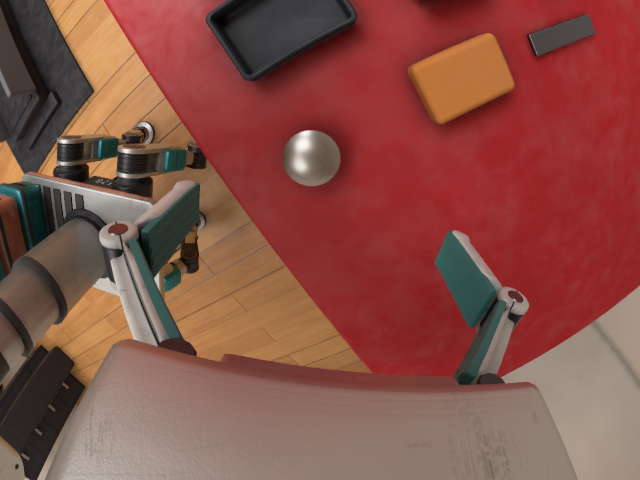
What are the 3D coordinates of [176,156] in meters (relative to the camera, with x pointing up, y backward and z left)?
(0.211, -0.700, 0.362)

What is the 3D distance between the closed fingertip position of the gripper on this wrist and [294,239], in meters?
0.214

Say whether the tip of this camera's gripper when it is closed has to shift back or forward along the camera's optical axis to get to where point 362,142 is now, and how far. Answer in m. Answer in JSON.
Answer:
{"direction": "forward", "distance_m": 0.154}

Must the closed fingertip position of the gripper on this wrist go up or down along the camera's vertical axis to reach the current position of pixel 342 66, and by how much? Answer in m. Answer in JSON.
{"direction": "up", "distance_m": 0.173}

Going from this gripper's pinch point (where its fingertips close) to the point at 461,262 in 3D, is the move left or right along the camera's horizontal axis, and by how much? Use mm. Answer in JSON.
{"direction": "right", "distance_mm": 73}

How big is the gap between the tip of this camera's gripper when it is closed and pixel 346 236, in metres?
0.211

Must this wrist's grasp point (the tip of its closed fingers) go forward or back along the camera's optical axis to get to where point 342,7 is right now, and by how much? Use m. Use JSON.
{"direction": "forward", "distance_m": 0.077}

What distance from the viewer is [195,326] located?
1.488 metres

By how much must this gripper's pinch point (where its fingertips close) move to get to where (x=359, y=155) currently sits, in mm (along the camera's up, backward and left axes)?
(85, -161, -41)

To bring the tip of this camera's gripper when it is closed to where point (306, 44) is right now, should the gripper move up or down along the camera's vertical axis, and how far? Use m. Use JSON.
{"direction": "up", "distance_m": 0.178}

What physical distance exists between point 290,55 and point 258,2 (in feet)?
0.254

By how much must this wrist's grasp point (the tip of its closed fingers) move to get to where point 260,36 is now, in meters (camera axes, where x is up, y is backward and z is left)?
(0.202, -0.095, 0.064)

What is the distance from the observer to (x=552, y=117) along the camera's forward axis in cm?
29.6

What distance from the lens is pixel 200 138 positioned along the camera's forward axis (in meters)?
0.324

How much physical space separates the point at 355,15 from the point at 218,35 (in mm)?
136

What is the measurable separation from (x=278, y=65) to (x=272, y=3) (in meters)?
0.073

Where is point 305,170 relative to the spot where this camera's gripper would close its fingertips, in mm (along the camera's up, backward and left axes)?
(61, -135, 17)

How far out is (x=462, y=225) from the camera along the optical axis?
37.1cm

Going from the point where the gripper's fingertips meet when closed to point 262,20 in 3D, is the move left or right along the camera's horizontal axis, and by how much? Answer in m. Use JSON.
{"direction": "left", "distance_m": 0.062}

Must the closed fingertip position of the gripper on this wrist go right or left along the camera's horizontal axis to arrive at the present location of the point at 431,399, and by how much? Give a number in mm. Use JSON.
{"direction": "right", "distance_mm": 18}
